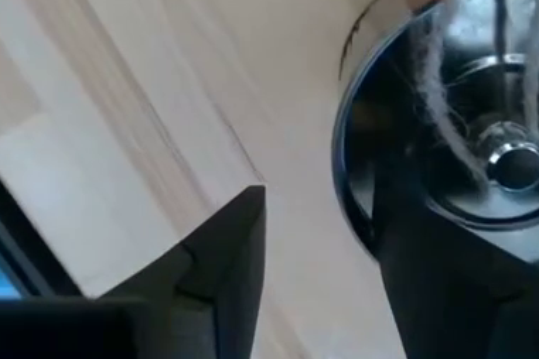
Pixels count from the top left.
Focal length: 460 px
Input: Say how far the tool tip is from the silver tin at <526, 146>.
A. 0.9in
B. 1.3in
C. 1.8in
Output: C.
